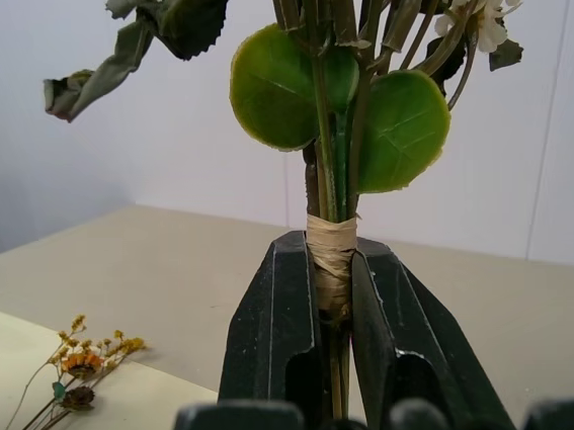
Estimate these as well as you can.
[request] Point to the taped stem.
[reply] <330, 259>
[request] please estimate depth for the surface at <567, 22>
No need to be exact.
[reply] 19 in
